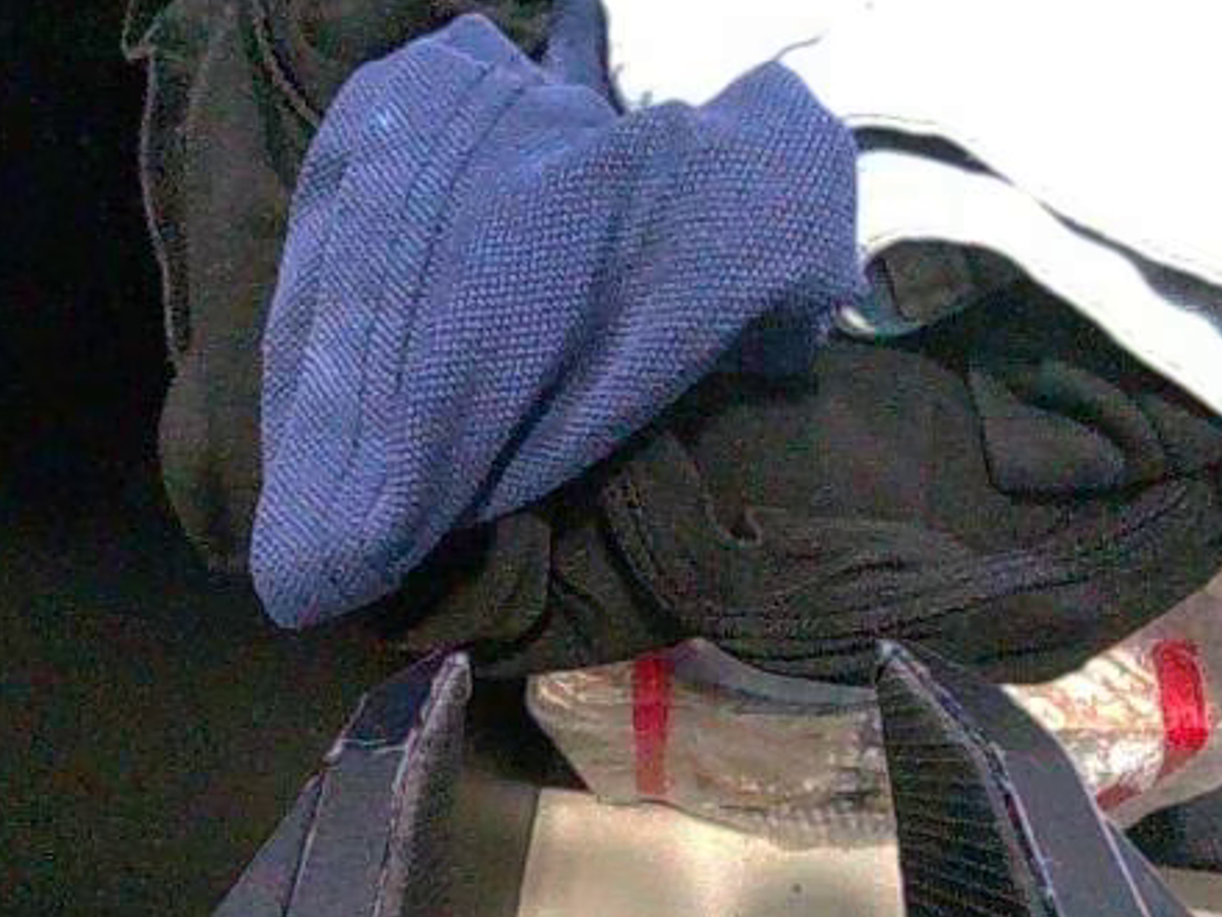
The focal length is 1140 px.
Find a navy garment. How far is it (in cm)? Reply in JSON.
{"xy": [523, 259], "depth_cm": 13.6}
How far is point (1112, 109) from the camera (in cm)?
14.5
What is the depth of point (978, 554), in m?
0.164
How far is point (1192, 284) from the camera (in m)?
0.147
